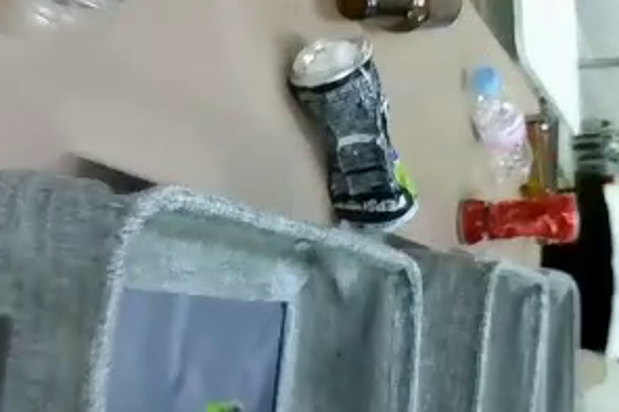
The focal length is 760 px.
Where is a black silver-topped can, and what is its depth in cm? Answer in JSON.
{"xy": [335, 80], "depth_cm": 45.2}
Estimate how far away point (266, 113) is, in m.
0.46
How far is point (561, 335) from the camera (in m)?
1.05
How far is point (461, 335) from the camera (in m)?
0.50
